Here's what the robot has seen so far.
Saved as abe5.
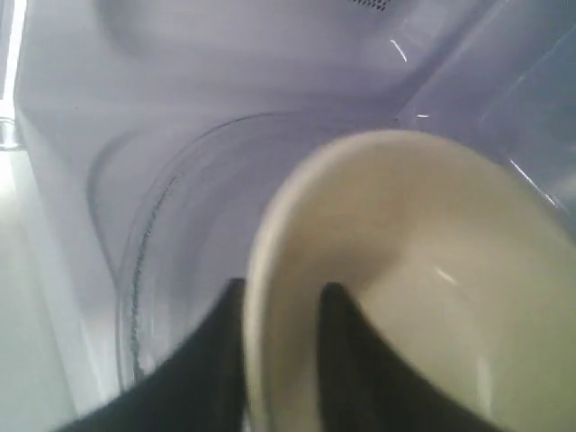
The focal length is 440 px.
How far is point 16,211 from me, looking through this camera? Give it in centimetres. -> approximately 20.9cm
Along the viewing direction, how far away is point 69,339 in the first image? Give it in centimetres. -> approximately 18.5cm
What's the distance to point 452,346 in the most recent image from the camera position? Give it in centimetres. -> approximately 14.9cm
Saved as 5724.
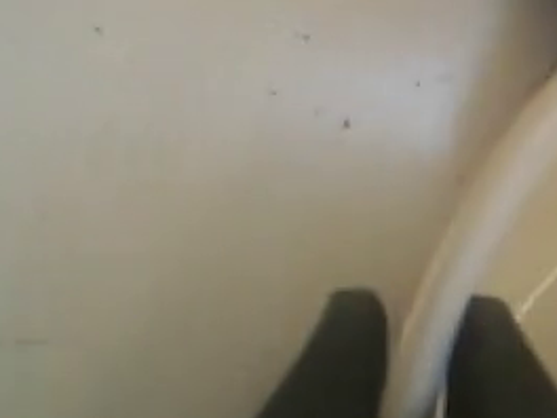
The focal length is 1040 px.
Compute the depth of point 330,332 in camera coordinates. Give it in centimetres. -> approximately 10.6cm
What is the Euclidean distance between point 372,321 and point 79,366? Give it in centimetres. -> approximately 3.9cm
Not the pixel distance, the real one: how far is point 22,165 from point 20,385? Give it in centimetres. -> approximately 2.5cm
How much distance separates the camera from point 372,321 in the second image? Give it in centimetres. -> approximately 10.9cm
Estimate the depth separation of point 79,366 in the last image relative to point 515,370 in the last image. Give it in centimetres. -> approximately 3.2cm
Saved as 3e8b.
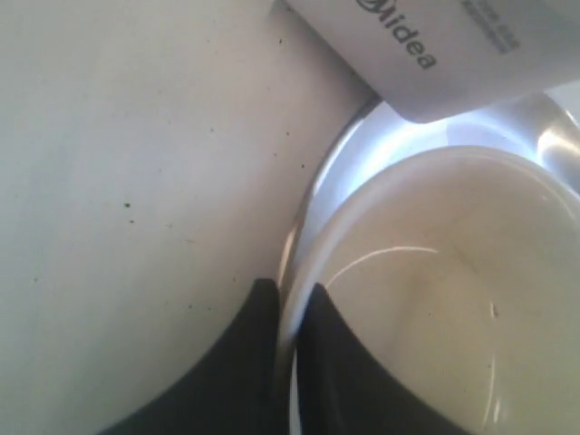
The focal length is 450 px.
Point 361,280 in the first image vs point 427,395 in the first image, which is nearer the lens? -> point 427,395 in the first image
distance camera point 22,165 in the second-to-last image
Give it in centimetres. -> approximately 12.9cm
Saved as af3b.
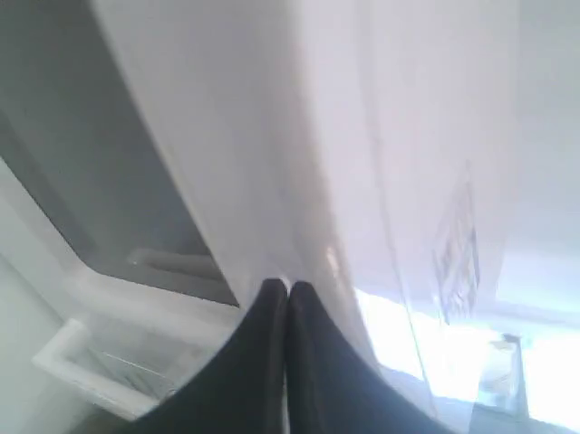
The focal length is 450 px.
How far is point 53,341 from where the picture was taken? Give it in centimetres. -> approximately 31.6cm
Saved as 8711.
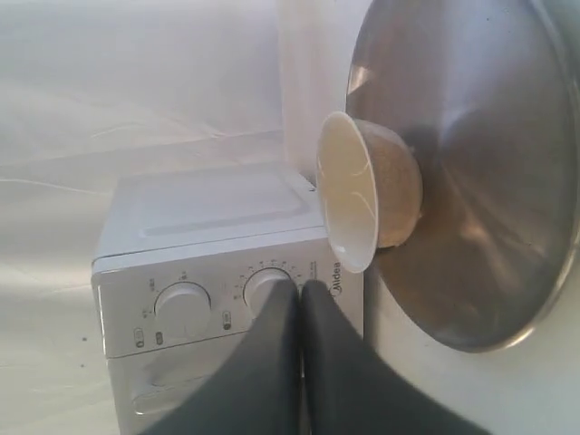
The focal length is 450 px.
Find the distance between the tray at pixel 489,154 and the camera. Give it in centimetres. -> approximately 26.5cm
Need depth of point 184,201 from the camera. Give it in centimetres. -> approximately 50.8cm
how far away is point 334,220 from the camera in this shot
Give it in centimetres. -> approximately 41.4cm
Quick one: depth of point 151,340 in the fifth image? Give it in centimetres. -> approximately 38.6cm
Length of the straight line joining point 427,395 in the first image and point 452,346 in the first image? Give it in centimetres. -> approximately 8.5cm
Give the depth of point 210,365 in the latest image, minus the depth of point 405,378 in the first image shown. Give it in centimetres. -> 32.9cm
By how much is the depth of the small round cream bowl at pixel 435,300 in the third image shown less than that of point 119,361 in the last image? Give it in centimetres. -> 22.4cm
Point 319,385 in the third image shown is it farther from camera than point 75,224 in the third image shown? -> no
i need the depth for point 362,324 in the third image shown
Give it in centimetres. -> approximately 14.8cm
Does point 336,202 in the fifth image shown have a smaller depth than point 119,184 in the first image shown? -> no
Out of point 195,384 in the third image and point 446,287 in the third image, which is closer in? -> point 195,384 in the third image
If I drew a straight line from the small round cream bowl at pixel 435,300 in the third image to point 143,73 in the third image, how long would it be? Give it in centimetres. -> approximately 12.3cm
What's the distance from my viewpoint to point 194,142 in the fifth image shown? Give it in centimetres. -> approximately 80.2cm
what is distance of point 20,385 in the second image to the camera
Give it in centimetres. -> approximately 12.7cm
